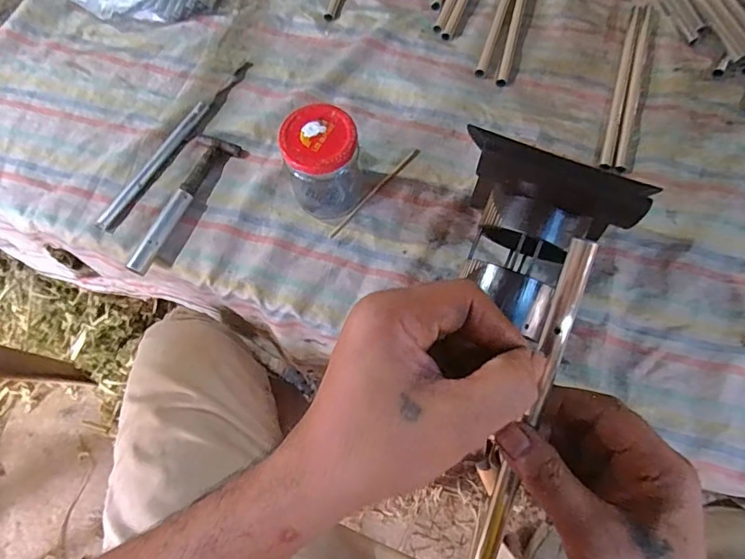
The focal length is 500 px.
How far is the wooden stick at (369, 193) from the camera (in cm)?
49.4
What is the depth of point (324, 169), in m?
0.417
